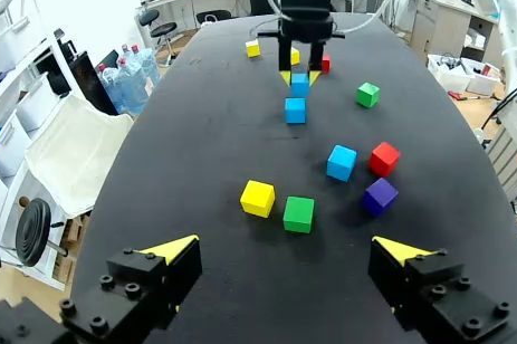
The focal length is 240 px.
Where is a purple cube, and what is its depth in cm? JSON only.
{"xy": [379, 197], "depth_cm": 25.0}
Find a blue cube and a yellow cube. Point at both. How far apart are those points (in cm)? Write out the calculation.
Blue cube: pixel (342, 161), depth ≈ 28.7 cm
Yellow cube: pixel (257, 199), depth ≈ 26.0 cm
Gap in the image plane ≈ 11.1 cm
Depth gap = 28.7 - 26.0 = 2.7 cm
Distance = √(gap in the image plane² + depth gap²) = √(11.1² + 2.7²) = 11.4 cm
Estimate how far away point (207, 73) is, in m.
0.519
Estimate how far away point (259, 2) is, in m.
2.223
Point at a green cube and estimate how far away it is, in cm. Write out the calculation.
Location: (299, 208)
Edge pixels: (296, 231), (300, 197)
Size in pixels = √((300 - 296)² + (231 - 197)²) = 34 px
Actual size ≈ 3.7 cm
Distance from the camera = focal length × actual size / size in pixels = 240 × 3.7 / 34 = 26.1 cm
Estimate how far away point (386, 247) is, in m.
0.091
